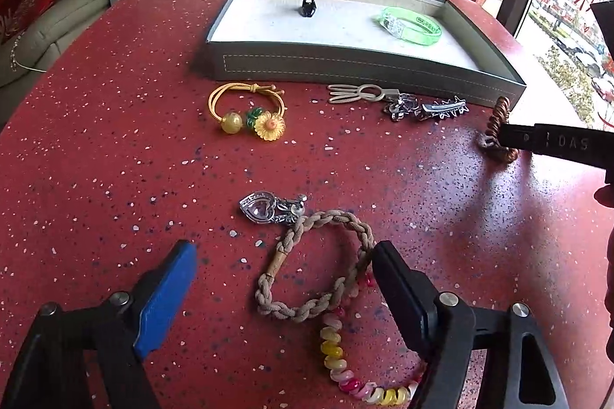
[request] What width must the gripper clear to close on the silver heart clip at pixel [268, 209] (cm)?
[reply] 1.6 centimetres
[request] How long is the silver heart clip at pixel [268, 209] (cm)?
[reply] 3.4 centimetres
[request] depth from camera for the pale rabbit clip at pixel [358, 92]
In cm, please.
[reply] 19.5 centimetres
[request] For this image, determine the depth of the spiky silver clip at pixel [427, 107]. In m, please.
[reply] 0.178 metres
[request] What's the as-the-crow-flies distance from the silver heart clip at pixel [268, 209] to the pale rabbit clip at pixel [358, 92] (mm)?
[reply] 116 millimetres
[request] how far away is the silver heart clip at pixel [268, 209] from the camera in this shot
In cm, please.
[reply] 13.9 centimetres
